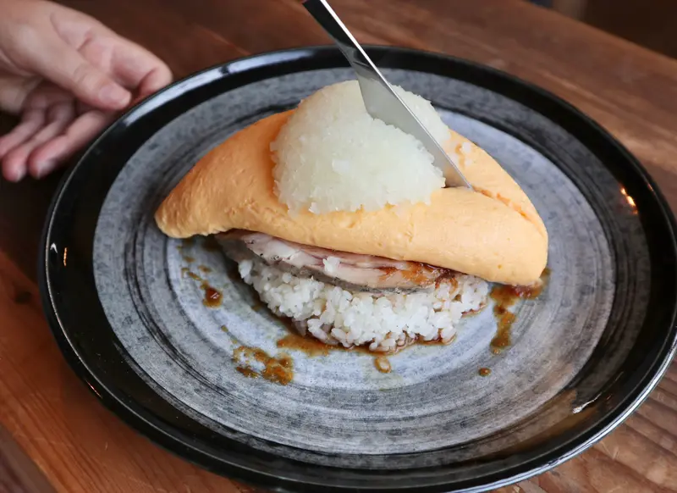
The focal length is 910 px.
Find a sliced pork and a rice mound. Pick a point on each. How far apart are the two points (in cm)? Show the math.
Sliced pork: pixel (332, 263), depth: about 37.0 cm
Rice mound: pixel (366, 307), depth: about 38.0 cm
Difference in the image plane: about 2.3 cm
Depth difference = 38.0 - 37.0 = 1.0 cm
Straight-line distance = sqrt(difference in the image plane^2 + depth difference^2) = sqrt(2.3^2 + 1.0^2) = 2.5 cm
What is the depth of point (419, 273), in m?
0.37
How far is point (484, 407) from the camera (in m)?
0.34
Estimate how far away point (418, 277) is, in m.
0.37
